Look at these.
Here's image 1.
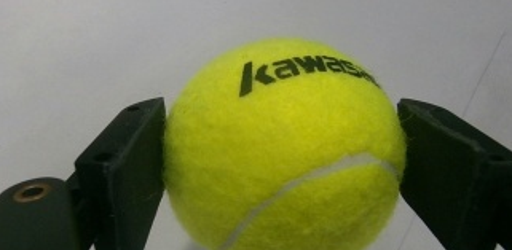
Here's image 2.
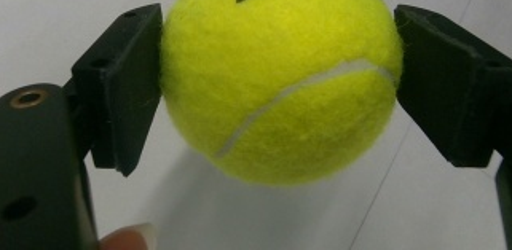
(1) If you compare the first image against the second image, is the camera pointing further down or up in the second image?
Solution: Down.
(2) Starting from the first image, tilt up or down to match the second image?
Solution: Down.
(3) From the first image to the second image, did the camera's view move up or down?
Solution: Down.
